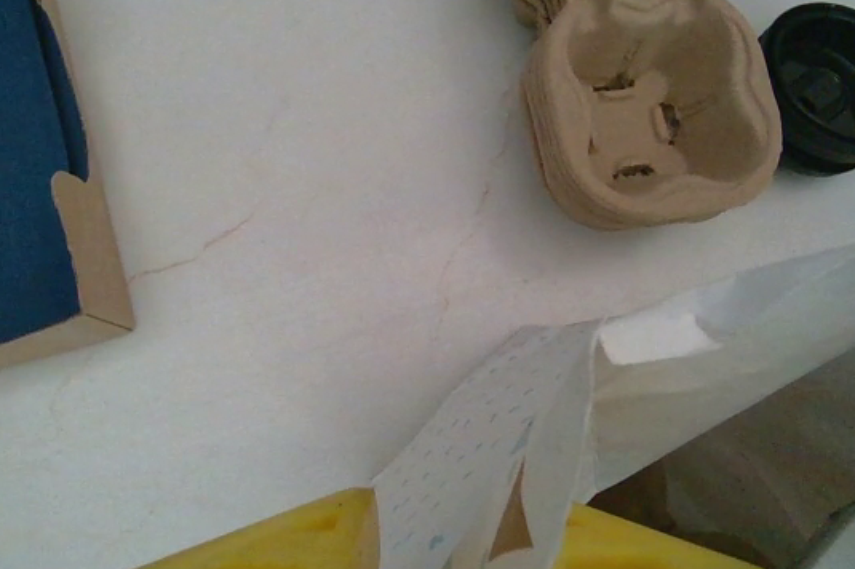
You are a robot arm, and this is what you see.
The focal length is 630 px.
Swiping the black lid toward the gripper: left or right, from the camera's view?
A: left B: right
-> A
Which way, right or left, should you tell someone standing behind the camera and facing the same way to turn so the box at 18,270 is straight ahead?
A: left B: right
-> A
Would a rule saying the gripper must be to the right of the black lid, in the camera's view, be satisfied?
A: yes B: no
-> B
